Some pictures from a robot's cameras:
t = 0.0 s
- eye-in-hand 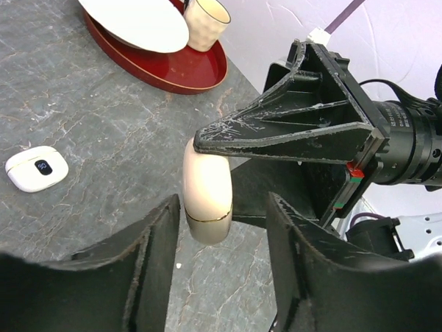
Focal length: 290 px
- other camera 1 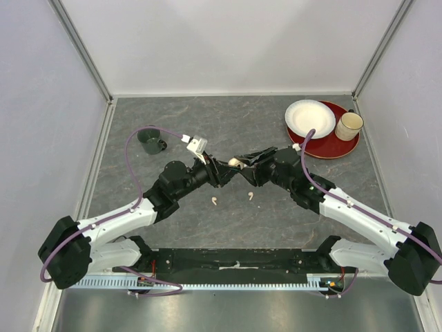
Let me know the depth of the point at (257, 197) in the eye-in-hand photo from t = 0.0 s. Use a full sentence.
The depth of the point at (257, 197) in the eye-in-hand photo from t = 0.0 s is 7.0in.
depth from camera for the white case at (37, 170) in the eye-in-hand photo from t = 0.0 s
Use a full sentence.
The distance from the camera to the white case at (37, 170) in the eye-in-hand photo from t = 0.0 s comes out to 11.8in.
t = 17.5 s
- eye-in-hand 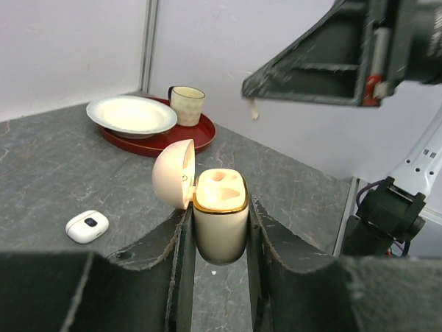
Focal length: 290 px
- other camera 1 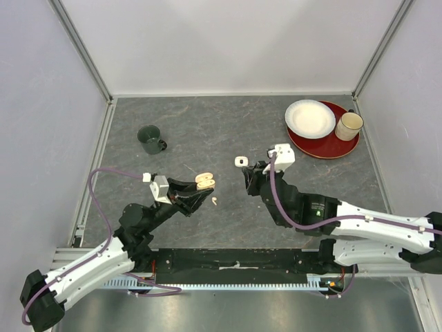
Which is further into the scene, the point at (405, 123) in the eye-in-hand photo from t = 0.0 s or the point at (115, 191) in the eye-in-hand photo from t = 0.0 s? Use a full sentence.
Between the point at (405, 123) in the eye-in-hand photo from t = 0.0 s and the point at (115, 191) in the eye-in-hand photo from t = 0.0 s, the greater distance from the camera belongs to the point at (115, 191) in the eye-in-hand photo from t = 0.0 s.
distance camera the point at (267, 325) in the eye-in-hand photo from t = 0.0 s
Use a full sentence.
The estimated depth of the point at (267, 325) in the eye-in-hand photo from t = 0.0 s from the camera is 15.3in.
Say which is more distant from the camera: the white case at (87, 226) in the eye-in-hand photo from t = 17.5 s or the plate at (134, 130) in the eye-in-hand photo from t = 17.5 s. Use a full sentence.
Between the white case at (87, 226) in the eye-in-hand photo from t = 17.5 s and the plate at (134, 130) in the eye-in-hand photo from t = 17.5 s, the object deeper in the scene is the plate.
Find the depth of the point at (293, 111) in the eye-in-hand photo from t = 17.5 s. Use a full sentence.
Along the camera's viewing axis, the point at (293, 111) in the eye-in-hand photo from t = 17.5 s is 30.9in out.
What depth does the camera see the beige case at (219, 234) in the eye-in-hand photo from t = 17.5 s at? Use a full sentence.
By my estimate, the beige case at (219, 234) in the eye-in-hand photo from t = 17.5 s is 4.4in from the camera.
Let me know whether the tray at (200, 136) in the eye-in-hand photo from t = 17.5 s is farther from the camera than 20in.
Yes.
